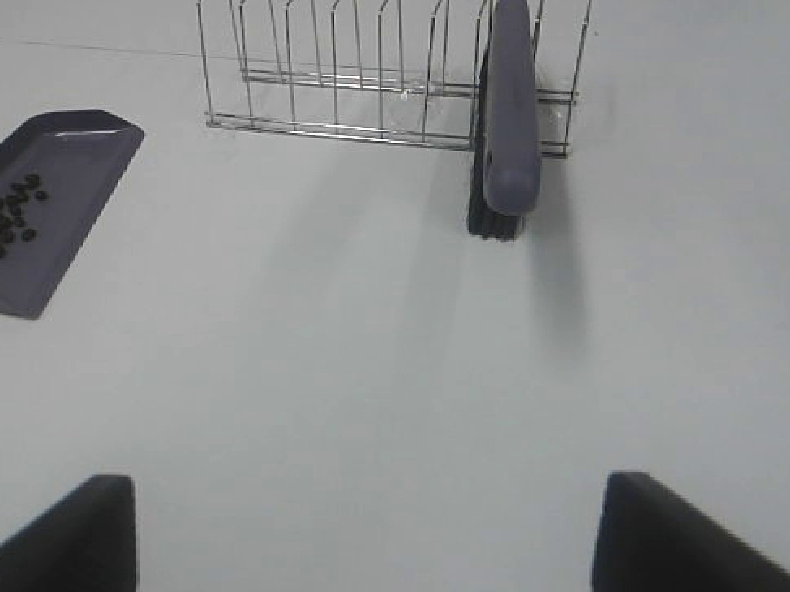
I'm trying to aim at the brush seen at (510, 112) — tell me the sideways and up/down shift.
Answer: Right: 8.5 centimetres and up: 2.0 centimetres
